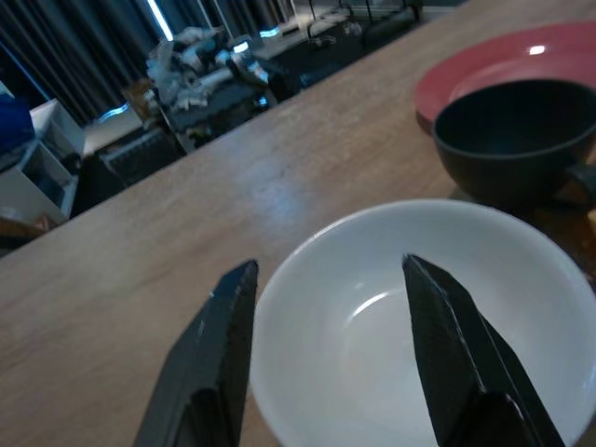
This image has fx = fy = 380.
How much distance separates the camera from the spot at pixel (221, 284)?
1: 9.3 cm 2: 6.4 cm
1
How far is the spot at pixel (264, 336) from where the picture was taken?
1: 47.4 cm 2: 30.8 cm 3: 20.0 cm
3
Which sits further from the lens, the spot at pixel (493, 40) or the spot at pixel (371, 226)?
1: the spot at pixel (493, 40) 2: the spot at pixel (371, 226)
1
Please tell me the depth of the spot at pixel (122, 197) as seen from the camera.
1: 50.8 cm 2: 77.5 cm
1
In three-dimensional space, how far apart are the spot at pixel (122, 197) and the spot at pixel (542, 14)?
1: 108.5 cm 2: 59.4 cm
2
Which would the camera see as farther away: the spot at pixel (542, 14) or the spot at pixel (556, 217)?
1: the spot at pixel (542, 14) 2: the spot at pixel (556, 217)
1
